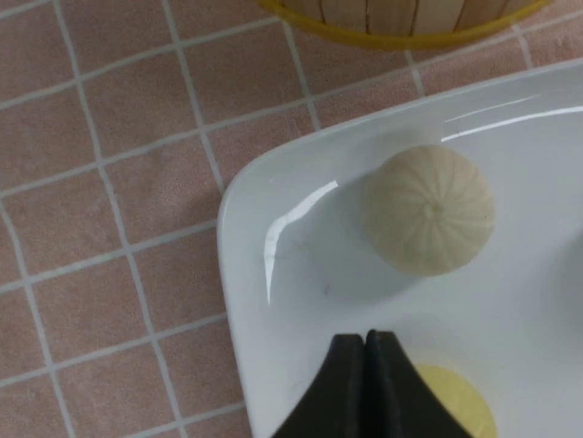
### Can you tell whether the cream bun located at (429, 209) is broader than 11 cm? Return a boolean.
False

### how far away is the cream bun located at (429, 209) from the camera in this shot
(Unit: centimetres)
19.2

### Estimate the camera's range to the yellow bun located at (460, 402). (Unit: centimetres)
20.1

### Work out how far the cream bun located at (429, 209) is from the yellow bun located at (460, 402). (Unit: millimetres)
72

